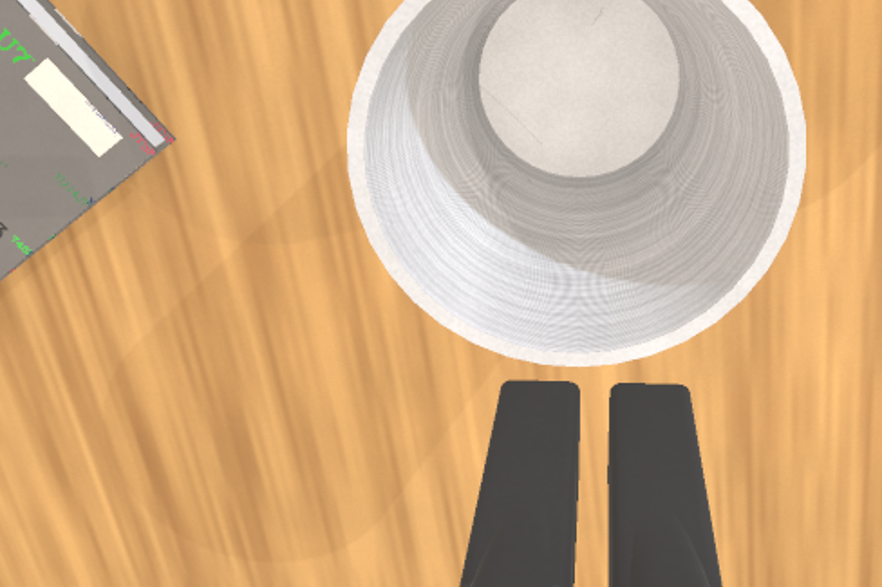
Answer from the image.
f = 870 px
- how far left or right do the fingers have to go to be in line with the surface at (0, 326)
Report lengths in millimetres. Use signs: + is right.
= -173
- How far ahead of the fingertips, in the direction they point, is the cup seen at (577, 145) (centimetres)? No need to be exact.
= 12
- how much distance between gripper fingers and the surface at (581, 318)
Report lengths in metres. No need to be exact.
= 0.07
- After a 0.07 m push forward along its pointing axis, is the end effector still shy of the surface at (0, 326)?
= Yes
